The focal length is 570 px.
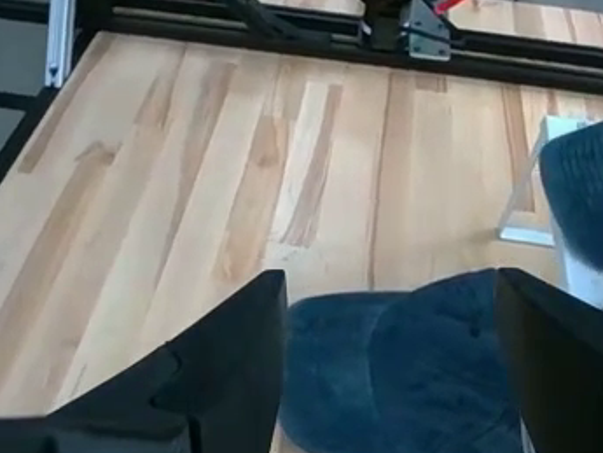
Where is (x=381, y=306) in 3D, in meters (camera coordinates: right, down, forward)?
(0.067, 0.066, 0.470)

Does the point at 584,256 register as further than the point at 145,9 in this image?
No

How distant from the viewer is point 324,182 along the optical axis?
595 millimetres

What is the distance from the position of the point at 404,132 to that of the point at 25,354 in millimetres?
431

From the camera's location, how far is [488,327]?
456mm

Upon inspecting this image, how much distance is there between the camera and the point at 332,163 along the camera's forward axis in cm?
61.2

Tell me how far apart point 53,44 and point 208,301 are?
14.96 inches

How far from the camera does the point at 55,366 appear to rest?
481 millimetres

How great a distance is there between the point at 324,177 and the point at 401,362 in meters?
0.238

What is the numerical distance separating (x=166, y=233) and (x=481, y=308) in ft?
0.979

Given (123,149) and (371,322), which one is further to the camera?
(123,149)

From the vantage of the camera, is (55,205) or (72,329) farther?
(55,205)

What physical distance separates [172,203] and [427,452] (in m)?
0.332

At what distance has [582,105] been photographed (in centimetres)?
66.9

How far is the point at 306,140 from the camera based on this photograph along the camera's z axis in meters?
0.630

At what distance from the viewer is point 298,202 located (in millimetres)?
581

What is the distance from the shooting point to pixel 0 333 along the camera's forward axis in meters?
0.496

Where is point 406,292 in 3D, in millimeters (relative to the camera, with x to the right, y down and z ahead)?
(92, 57, 491)

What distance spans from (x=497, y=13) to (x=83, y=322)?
2.167 ft

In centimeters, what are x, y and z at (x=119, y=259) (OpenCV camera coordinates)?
(-16.5, 3.0, 53.9)

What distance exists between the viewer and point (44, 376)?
47.6 cm

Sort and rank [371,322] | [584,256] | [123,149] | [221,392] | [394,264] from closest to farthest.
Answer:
[221,392] < [584,256] < [371,322] < [394,264] < [123,149]

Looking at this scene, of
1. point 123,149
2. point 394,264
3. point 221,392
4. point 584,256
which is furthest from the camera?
point 123,149
